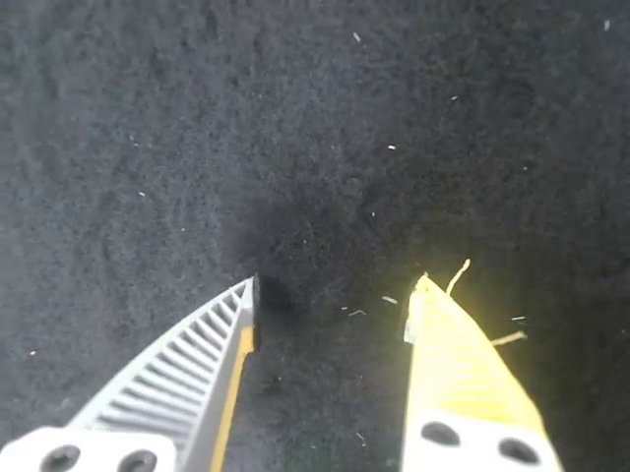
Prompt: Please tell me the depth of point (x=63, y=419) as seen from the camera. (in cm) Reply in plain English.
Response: Looks like 13.0 centimetres.

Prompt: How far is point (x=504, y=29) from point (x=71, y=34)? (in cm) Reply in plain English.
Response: Just about 10.8 centimetres.

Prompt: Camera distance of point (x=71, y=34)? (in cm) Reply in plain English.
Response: It's about 11.3 centimetres away.

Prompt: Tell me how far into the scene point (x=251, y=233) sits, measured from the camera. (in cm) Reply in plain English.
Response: Approximately 12.0 centimetres.

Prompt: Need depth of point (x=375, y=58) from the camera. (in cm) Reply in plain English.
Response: Point (x=375, y=58) sits about 11.3 centimetres away.

